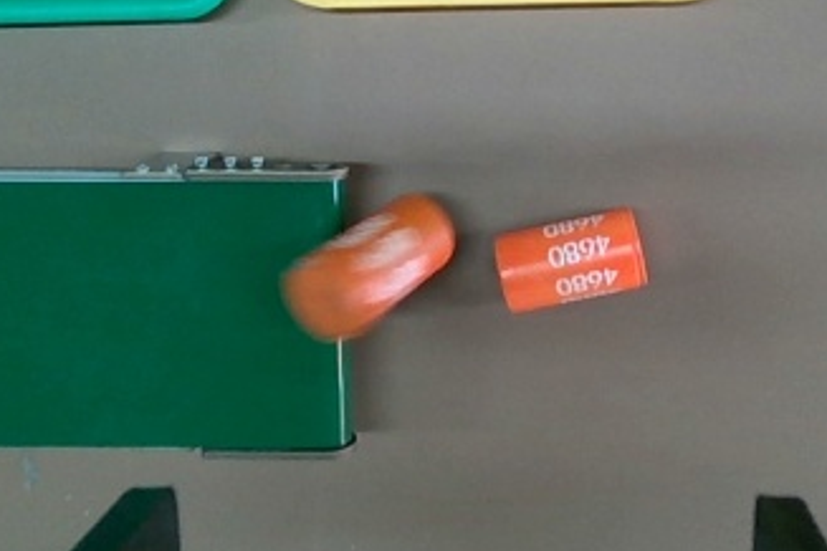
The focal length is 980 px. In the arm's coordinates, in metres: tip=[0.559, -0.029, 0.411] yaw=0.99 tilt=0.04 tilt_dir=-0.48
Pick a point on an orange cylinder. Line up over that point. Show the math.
Orange cylinder: at (373, 266)
Going straight down, the gripper lands at: (511, 153)
Gap right in the picture ≈ -0.069 m
Gap up in the picture ≈ -0.046 m
Picture right, in the arm's axes = (cos(yaw), sin(yaw)) = (cos(0.99), sin(0.99)) = (0.549, 0.836)
Picture up, in the arm's axes = (-sin(yaw), cos(yaw)) = (-0.836, 0.549)
Move = gap right × picture right + gap up × picture up = -0.069 × (0.549, 0.836) + (-0.046) × (-0.836, 0.549) = (0.001, -0.083) m
New position = tip + move = (0.559, -0.029) + (0.001, -0.083) = (0.560, -0.112) m
Length of the move = √(0.001² + (-0.083)²) = 0.083 m
Already lined up (within 0.02 m)? 0.083 ≥ 0.02, so no
